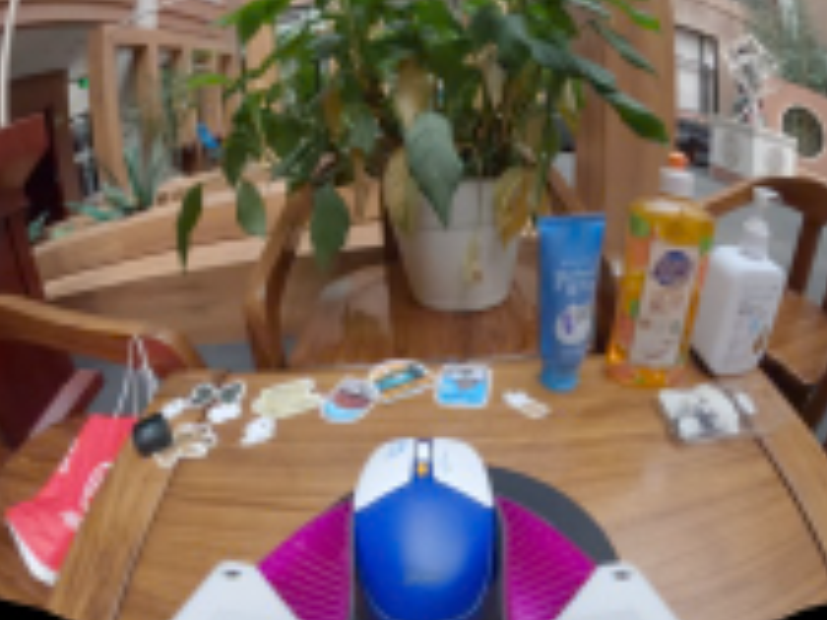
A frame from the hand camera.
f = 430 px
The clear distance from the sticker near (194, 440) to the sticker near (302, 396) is 0.044 m.
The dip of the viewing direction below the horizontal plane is 28 deg.
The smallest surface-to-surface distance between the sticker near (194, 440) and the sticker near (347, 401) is 0.101 m.
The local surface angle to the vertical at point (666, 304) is 0 deg.
